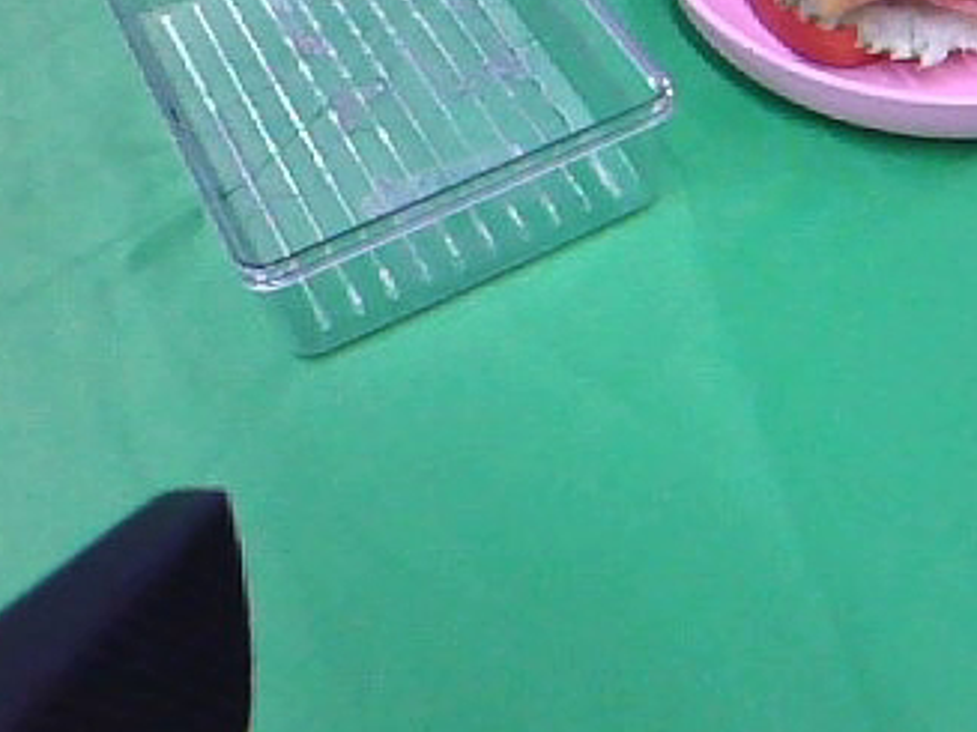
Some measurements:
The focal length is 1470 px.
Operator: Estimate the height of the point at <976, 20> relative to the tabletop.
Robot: Its height is 21 millimetres.
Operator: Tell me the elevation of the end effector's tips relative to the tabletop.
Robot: I'd estimate 243 millimetres.
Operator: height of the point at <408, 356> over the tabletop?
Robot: Its height is 0 millimetres.
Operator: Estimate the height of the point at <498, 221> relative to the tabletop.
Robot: It's 18 millimetres up.
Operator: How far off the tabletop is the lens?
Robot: It's 356 millimetres up.
